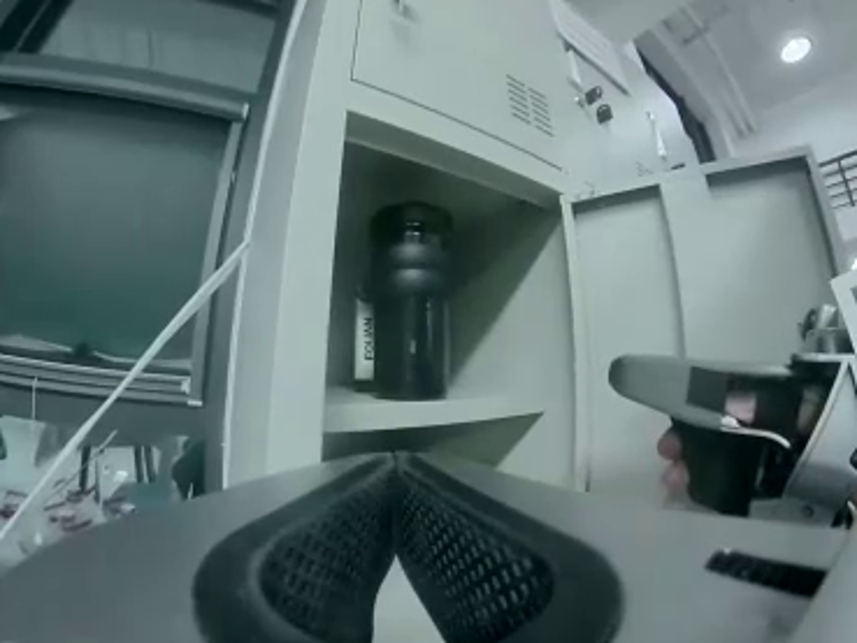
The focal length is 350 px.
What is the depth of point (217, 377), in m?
0.780
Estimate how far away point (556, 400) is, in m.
0.350
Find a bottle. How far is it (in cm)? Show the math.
Pixel: (407, 302)
Endpoints: (363, 299), (446, 301)
Size in pixels = √((446 - 363)² + (301 - 299)²) = 83 px
Actual size ≈ 7.9 cm
Depth = focal length · actual size / size in pixels = 350 · 7.9 / 83 = 33.3 cm
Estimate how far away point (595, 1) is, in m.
1.392
